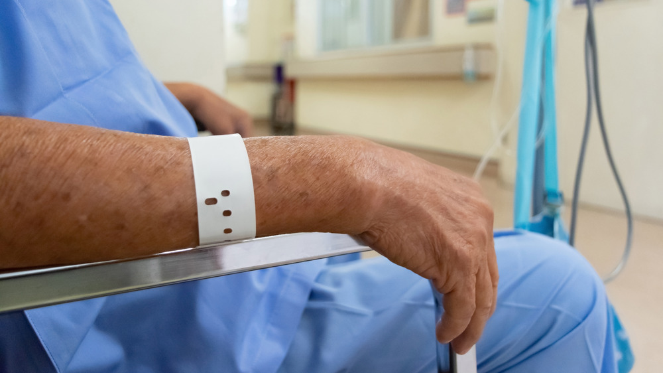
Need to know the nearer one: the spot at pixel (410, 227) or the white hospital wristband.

white hospital wristband

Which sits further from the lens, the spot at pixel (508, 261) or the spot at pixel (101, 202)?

spot at pixel (508, 261)

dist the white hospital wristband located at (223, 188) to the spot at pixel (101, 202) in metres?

0.067

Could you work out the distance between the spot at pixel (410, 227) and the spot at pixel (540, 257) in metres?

0.176

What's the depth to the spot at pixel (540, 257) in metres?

0.553

